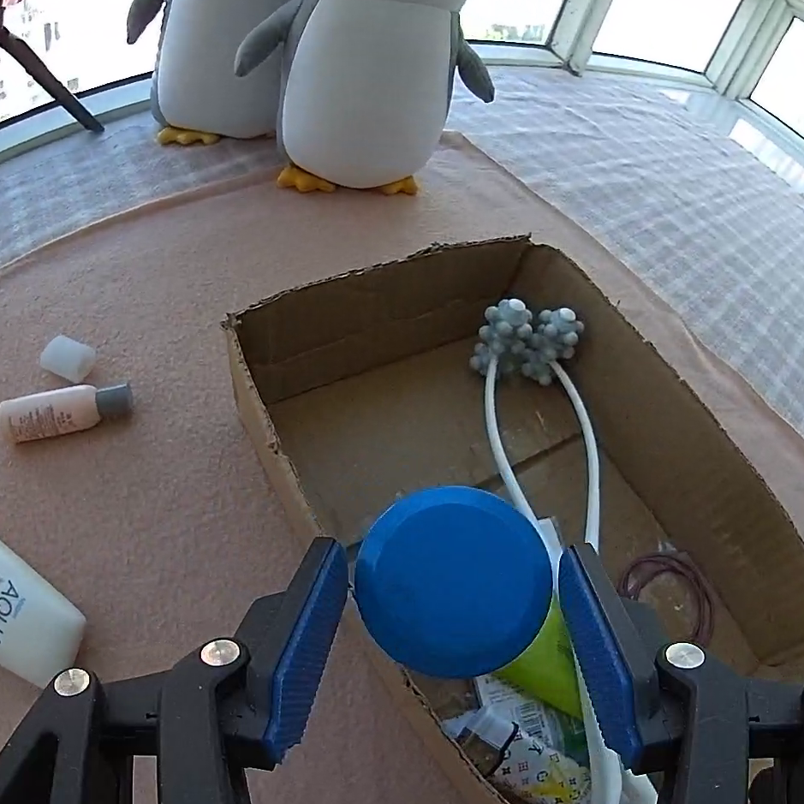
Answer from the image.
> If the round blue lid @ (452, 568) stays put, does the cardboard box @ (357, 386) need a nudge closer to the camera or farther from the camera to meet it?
Closer
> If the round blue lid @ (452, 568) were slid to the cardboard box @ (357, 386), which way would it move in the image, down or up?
Up
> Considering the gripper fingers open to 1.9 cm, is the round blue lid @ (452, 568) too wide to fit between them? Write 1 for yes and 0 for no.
1
